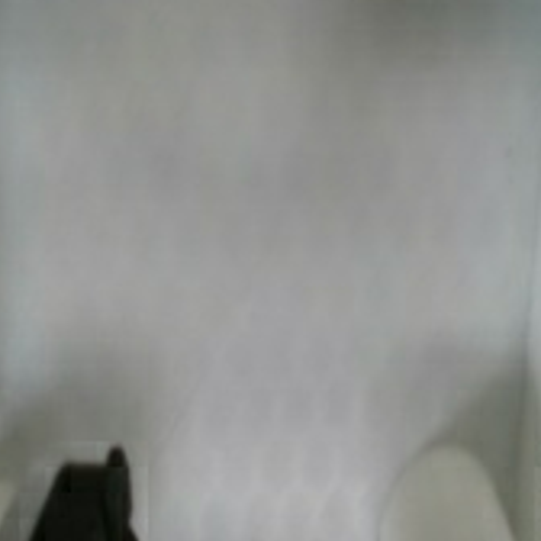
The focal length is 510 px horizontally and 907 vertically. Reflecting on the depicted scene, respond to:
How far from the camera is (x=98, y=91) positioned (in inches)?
4.77

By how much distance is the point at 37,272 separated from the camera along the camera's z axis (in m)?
0.130

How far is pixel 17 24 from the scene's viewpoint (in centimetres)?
11.9

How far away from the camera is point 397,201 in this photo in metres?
0.124

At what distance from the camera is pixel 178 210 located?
126 mm

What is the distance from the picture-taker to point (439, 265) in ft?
0.417

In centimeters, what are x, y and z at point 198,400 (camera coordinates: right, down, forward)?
(-1.9, 1.9, 13.5)

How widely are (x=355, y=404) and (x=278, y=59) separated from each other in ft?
0.179

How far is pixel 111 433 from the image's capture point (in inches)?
5.41

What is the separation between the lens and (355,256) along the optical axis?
5.00 inches

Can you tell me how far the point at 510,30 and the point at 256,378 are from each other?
3.12 inches

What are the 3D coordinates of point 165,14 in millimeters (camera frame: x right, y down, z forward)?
(-24, -33, 118)

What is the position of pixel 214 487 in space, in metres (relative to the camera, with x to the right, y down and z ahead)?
(-0.015, 0.033, 0.140)

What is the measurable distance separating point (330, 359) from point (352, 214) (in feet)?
0.074

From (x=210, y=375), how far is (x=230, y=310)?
1.1 cm

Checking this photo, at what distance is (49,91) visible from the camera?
122 mm

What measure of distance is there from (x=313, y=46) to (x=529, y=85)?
0.172 feet

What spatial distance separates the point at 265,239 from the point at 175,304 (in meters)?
0.025
